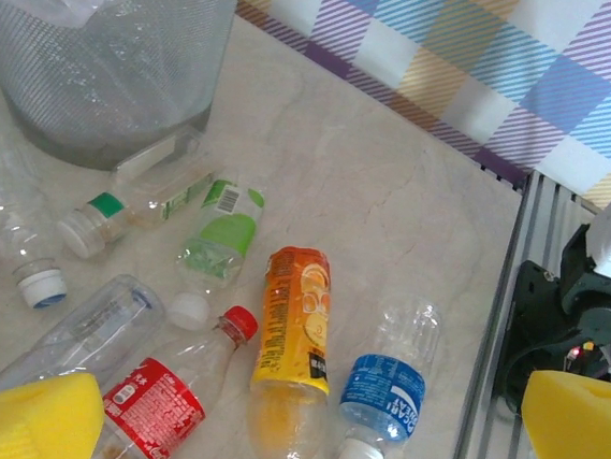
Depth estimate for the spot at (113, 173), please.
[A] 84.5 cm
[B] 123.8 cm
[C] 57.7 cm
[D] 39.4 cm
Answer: [D] 39.4 cm
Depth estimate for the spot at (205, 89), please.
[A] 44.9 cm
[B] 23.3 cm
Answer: [A] 44.9 cm
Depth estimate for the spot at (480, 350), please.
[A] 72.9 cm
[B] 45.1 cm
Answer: [B] 45.1 cm
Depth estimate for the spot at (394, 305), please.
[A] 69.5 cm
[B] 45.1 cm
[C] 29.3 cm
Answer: [B] 45.1 cm
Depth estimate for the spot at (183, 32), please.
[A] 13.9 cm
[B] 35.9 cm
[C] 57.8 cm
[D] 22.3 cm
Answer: [B] 35.9 cm
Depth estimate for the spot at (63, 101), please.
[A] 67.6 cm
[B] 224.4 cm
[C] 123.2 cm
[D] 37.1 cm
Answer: [D] 37.1 cm
